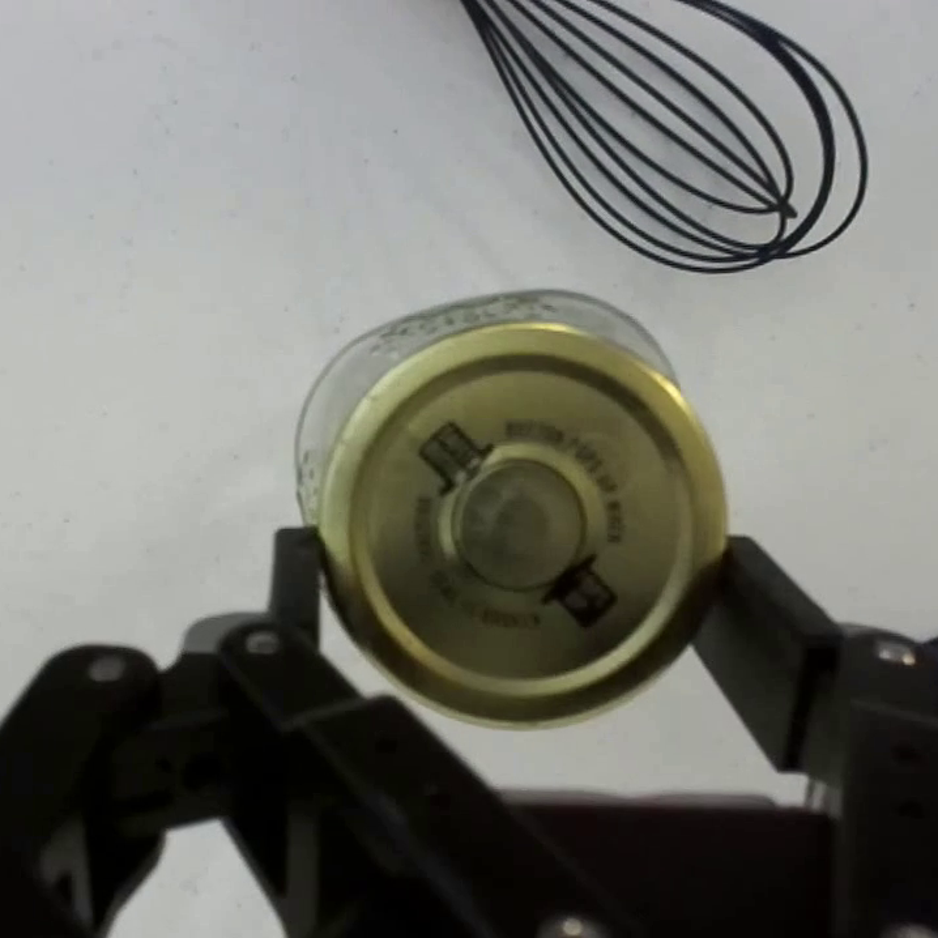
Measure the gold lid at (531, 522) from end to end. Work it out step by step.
True span ~ 6.2 cm
Edges: (328, 563), (721, 484)
Apparent span = sqrt((721 - 328)**2 + (563 - 484)**2) = 401 px
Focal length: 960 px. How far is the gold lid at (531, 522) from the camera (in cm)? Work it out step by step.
Depth = focal length * true span / apparent span = 960 * 6.2 / 401 = 14.8 cm
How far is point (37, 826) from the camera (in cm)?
8.8
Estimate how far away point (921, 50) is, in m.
0.294
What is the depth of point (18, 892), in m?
0.080
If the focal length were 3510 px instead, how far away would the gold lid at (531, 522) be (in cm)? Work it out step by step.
Depth = focal length * true span / apparent span = 3510 * 6.2 / 401 = 54.3 cm
